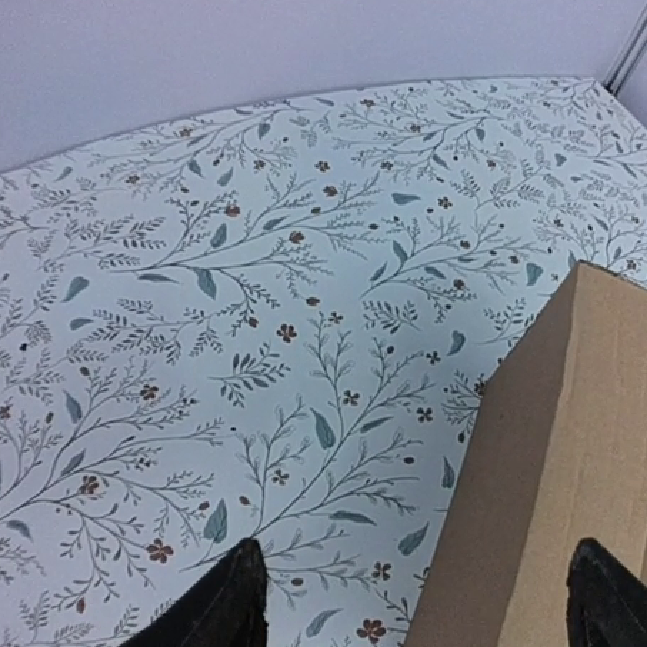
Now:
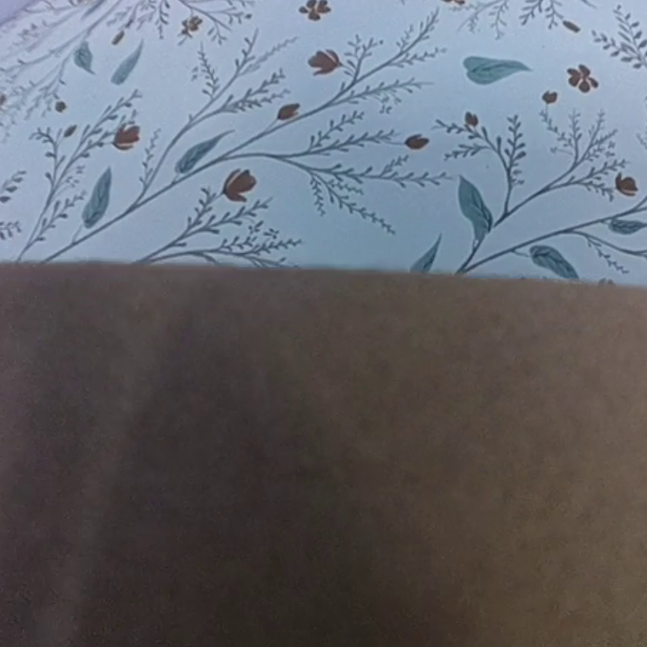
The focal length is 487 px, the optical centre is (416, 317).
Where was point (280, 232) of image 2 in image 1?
[318, 256]
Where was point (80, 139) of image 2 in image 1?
[202, 207]
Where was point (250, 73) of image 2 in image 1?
[295, 191]
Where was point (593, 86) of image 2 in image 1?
[449, 205]
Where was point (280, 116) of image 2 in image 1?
[312, 211]
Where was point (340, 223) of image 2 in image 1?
[344, 255]
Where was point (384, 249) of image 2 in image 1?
[363, 265]
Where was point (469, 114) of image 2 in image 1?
[395, 216]
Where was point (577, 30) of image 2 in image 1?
[443, 181]
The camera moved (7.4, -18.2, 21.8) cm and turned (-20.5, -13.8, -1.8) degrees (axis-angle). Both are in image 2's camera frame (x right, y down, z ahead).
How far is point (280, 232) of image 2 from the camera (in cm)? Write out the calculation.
In image 1: (318, 256)
Lens distortion: small
Corrected for the turn = (318, 256) rotated by (20.5, 13.8, 1.8) degrees = (439, 63)
Parallax in y = 63 - 232 = -169 px
Pixels from centre = 63 - 317 = -254 px
Depth = (focal length × move down - pixels from centre × move ahead) / parallax = (487 × (-18.2) - (-254) × 21.8) / (-169) = (-8863.4 - (-5537.2)) / (-169) = -3326.2 / (-169) = 19.7 cm
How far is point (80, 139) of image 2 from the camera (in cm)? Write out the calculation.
In image 1: (202, 207)
Lens distortion: too large to triangulate
Estimated depth ≈ 20.3 cm
